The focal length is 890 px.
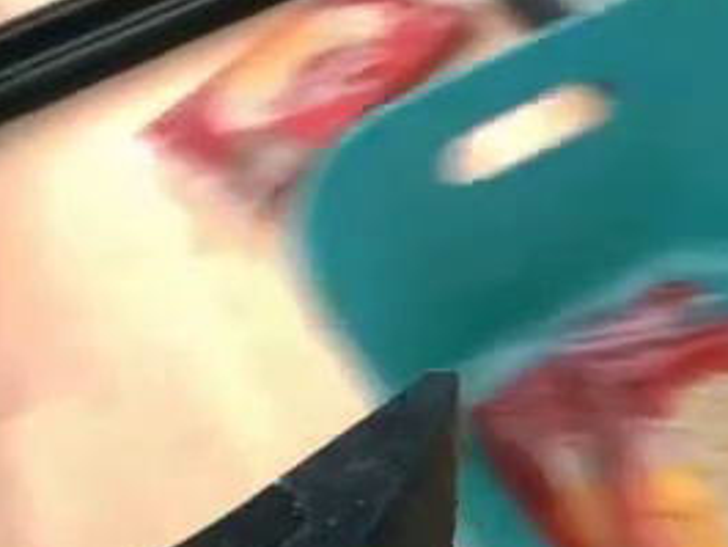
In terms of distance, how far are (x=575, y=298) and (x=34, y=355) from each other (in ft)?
0.758

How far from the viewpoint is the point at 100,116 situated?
50.5cm

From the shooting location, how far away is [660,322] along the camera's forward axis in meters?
0.303

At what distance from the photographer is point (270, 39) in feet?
1.627

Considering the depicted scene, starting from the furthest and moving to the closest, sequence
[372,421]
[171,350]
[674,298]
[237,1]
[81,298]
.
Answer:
[237,1] → [81,298] → [171,350] → [674,298] → [372,421]

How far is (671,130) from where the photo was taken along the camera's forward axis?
0.974ft

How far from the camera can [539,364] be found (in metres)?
0.316

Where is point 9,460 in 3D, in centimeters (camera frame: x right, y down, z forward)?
(-13.4, 7.2, 37.4)

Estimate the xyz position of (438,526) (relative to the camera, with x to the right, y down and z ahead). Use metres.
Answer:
(0.008, 0.025, 0.090)

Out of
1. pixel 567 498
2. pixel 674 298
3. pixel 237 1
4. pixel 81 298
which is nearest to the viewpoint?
pixel 567 498

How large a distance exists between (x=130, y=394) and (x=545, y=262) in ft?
0.578

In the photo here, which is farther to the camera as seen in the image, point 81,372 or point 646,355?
point 81,372

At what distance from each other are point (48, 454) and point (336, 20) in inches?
10.20

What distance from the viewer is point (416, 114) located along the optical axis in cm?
26.5

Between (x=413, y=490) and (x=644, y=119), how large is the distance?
24.3 centimetres

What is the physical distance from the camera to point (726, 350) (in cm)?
28.5

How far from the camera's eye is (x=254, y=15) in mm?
532

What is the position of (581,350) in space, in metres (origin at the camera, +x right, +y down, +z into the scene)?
(0.077, 0.027, 0.306)

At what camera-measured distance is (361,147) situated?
0.261 meters

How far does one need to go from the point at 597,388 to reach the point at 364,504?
0.760 ft

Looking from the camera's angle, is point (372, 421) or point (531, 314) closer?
point (372, 421)

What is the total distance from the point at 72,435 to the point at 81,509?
0.113ft

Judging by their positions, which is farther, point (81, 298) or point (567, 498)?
point (81, 298)
